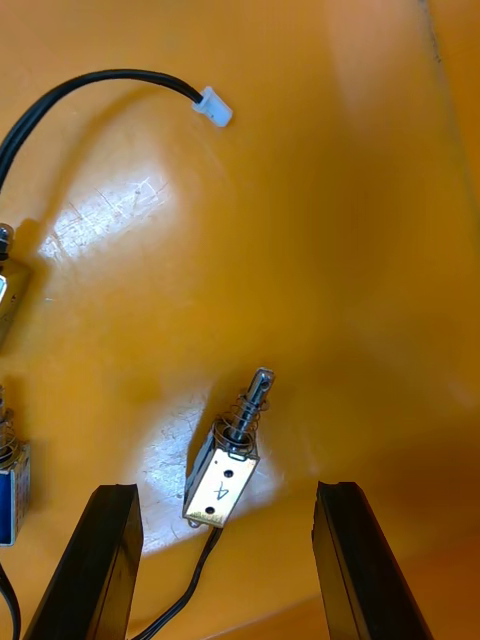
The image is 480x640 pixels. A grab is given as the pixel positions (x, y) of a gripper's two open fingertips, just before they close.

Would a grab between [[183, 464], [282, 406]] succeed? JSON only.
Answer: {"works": false, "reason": "finger_hits_object"}

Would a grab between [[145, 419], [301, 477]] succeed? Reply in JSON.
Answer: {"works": true}

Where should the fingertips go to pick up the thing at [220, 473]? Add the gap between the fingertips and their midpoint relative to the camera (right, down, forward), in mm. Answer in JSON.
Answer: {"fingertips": [[175, 418], [285, 452]], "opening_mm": 36, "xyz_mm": [0, 39, 121]}

